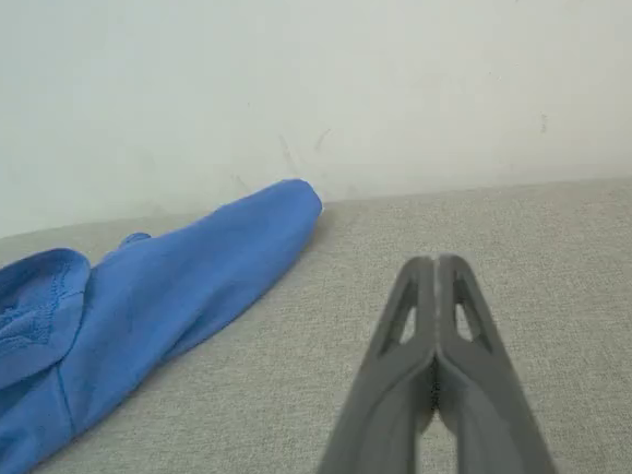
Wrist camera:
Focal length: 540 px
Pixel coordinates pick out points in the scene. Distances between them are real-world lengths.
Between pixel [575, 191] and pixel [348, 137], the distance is 24.4 cm.
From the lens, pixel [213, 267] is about 34.8 cm away.
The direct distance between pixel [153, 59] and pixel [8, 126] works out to 17.0 cm.
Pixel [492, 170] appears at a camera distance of 55.3 cm.
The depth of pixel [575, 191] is 38.8 cm.
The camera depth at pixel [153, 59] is 53.2 cm.
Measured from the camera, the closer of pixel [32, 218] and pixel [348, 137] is pixel [348, 137].
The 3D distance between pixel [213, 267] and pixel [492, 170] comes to 32.9 cm.
